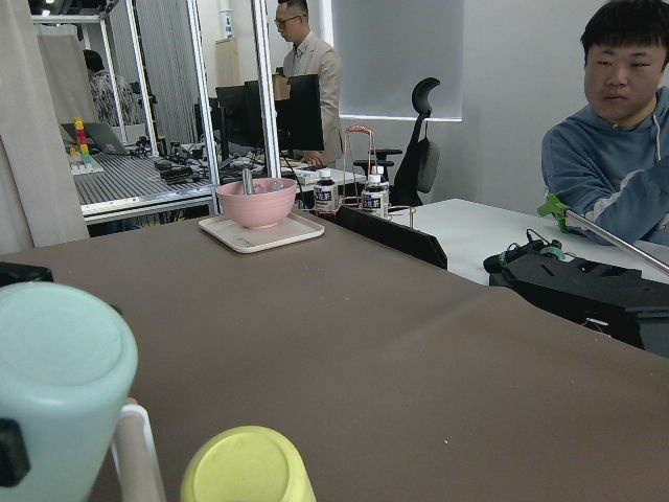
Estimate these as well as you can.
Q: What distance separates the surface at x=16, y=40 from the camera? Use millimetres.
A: 1475 mm
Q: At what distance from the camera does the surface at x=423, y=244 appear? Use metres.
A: 0.916 m
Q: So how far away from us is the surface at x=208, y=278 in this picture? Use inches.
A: 35.1 in
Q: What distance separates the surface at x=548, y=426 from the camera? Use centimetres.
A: 46.8 cm
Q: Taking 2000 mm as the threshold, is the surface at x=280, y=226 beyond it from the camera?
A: Nope
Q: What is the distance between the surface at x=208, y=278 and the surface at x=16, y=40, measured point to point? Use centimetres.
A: 117.5 cm
